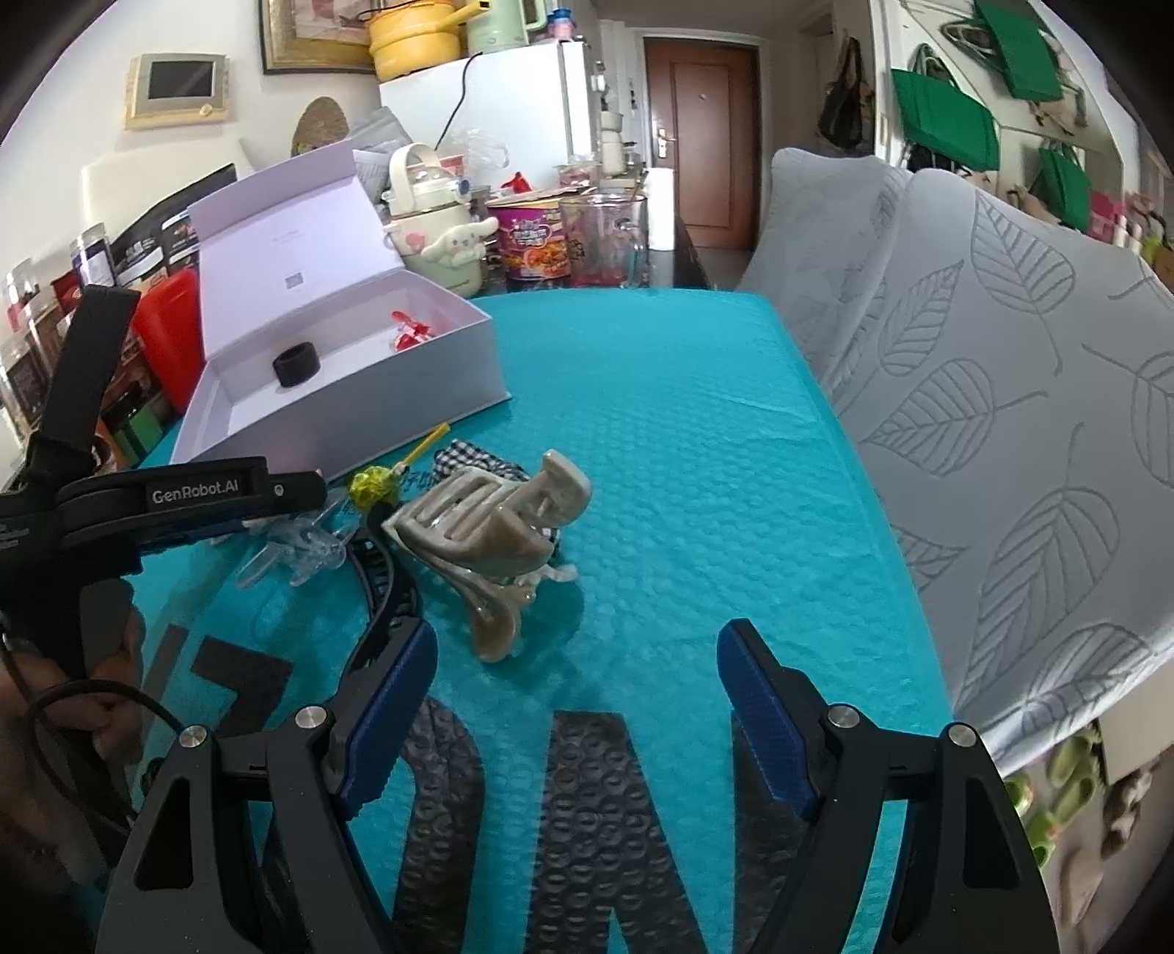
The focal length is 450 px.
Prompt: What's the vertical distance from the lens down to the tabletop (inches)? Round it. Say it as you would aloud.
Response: six inches

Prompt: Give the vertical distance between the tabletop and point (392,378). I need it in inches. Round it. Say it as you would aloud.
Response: two inches

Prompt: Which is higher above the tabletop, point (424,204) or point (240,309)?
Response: point (424,204)

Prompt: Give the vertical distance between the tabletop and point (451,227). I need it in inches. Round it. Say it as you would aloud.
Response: three inches

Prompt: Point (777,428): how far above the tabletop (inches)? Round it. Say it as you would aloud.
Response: zero inches

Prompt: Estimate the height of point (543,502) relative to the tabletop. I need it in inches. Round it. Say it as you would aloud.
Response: three inches

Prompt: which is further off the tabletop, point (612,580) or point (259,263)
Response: point (259,263)

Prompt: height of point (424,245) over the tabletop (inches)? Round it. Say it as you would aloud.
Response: three inches

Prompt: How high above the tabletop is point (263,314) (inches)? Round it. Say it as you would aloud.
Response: three inches

